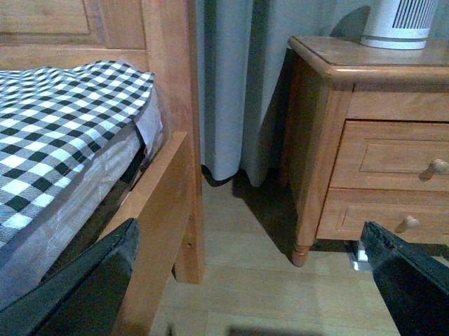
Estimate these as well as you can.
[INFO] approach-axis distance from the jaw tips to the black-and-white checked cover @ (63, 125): 14.5 cm.
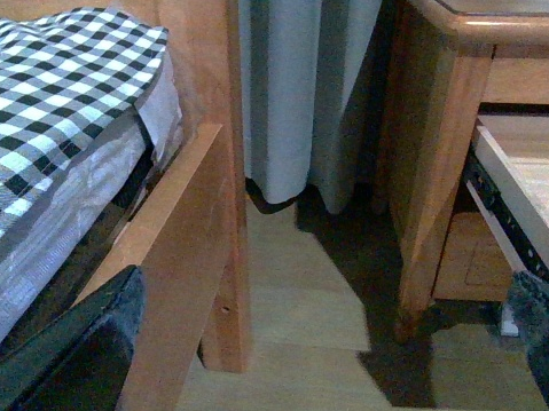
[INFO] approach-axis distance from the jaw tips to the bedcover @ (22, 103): 15.7 cm.
